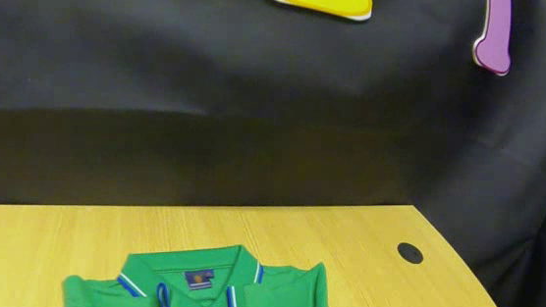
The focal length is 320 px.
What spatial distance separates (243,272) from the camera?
1.184ft

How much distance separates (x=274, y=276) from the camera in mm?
381

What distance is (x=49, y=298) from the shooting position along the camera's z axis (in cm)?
24.5

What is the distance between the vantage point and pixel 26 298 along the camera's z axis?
229 mm

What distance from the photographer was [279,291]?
353 millimetres

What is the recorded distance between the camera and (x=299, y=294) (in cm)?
36.3

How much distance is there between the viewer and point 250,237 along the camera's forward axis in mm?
455
